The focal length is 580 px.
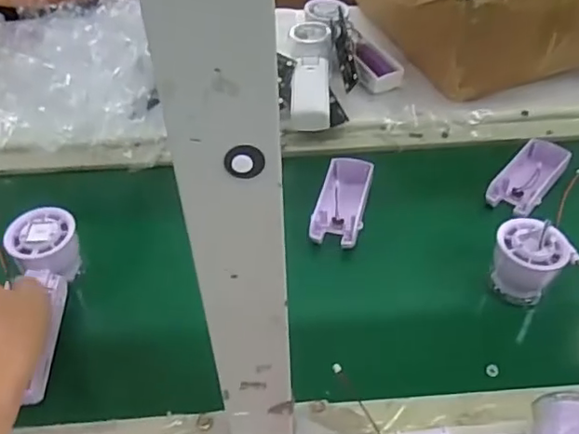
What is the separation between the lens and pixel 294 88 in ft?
2.161

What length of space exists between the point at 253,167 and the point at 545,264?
34.7cm

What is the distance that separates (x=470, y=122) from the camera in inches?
26.65

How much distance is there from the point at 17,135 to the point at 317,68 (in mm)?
346

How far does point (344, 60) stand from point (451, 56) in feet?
0.418

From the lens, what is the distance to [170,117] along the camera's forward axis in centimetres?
20.1

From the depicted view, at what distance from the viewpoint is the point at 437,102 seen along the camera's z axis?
0.694 m

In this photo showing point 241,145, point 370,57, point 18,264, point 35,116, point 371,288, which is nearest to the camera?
point 241,145

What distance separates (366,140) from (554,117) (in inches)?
8.88

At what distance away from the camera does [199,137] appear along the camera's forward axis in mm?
209

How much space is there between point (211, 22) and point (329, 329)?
16.63 inches

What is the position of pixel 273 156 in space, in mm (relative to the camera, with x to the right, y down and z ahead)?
(-6, -23, 218)

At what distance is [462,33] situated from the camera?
65.3cm

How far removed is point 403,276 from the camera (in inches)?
22.25

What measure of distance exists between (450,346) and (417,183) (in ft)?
0.565

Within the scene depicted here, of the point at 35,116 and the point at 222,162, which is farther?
the point at 35,116

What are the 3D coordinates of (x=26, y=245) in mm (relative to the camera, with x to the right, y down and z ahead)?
(-226, 24, 498)

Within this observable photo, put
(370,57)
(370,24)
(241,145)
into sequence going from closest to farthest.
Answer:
(241,145)
(370,57)
(370,24)

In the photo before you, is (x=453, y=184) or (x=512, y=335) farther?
(x=453, y=184)

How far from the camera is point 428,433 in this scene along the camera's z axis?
37.9 cm

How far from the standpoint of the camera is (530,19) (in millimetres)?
650

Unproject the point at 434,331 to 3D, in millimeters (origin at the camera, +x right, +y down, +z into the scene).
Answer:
(139, 110, 559)

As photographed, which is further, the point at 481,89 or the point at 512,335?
the point at 481,89
